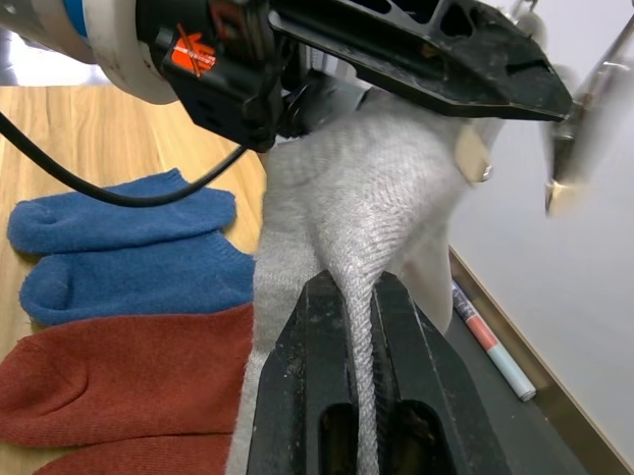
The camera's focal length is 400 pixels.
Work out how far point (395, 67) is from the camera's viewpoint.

10.4 cm

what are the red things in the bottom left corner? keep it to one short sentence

they're a pair of red socks.

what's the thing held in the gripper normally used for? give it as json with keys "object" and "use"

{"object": "sock", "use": "worn on a foot to keep it warm and comfortable"}

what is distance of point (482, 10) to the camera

10.5 cm

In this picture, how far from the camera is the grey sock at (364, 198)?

9.7 cm

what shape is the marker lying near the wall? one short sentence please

it's a long, thin cylinder.

